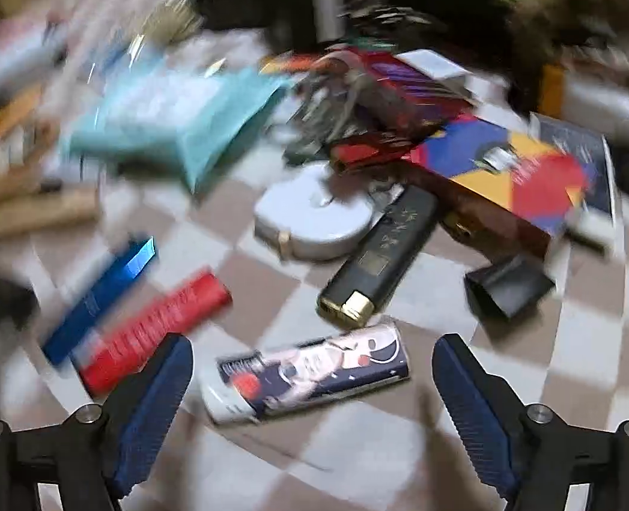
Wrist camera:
pixel (x=616, y=353) depth - 12.7 centimeters
pixel (x=336, y=433) observed depth - 12.6 centimeters
pixel (x=521, y=148) depth from viewpoint - 16.2 centimeters
camera depth of pixel (x=37, y=411) - 12.6 centimeters
more distant of pixel (x=221, y=391) / pixel (x=233, y=226) - Pixel (x=233, y=226)
Euclidean pixel (x=37, y=411)–pixel (x=306, y=34) - 31.1 centimeters
pixel (x=306, y=34) z distance from camera - 26.1 centimeters
